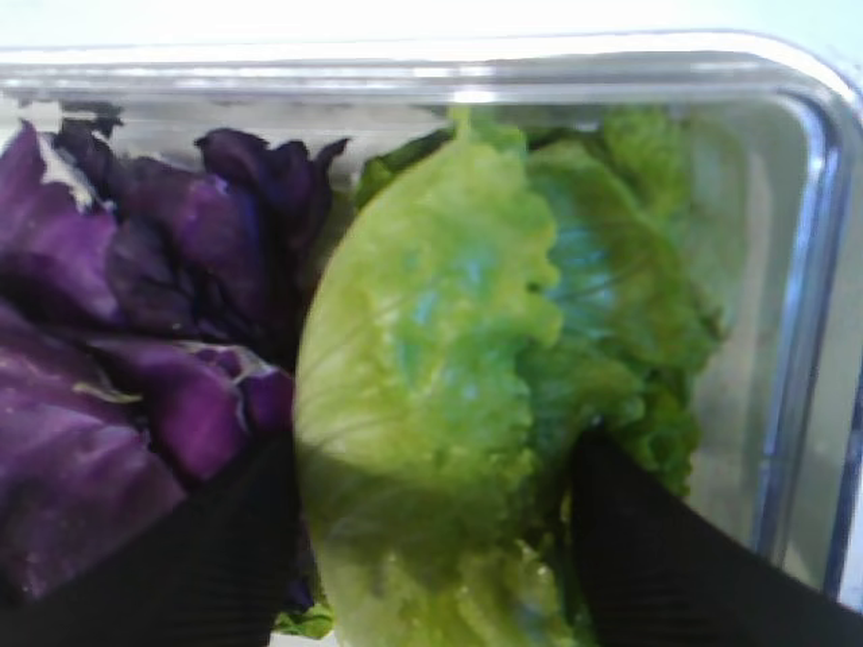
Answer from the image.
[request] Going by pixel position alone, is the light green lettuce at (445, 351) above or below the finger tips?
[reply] above
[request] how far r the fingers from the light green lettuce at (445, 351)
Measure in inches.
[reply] 1.5 in
